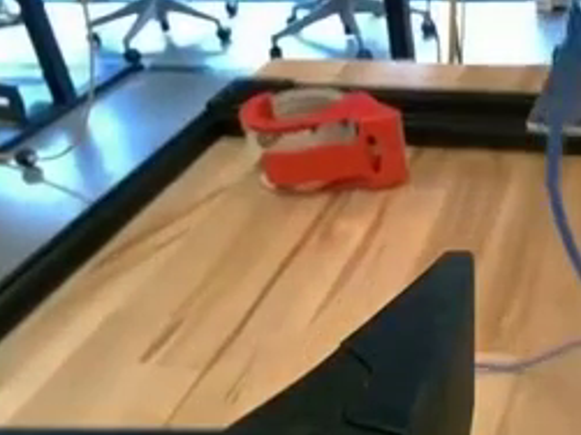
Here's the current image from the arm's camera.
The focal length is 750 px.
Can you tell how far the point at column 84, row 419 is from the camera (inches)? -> 17.1
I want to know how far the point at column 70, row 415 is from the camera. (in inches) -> 17.4
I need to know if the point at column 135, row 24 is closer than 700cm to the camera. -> Yes
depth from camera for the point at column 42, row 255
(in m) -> 0.553
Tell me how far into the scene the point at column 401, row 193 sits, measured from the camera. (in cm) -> 56.0
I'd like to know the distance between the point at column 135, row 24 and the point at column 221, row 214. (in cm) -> 313.0
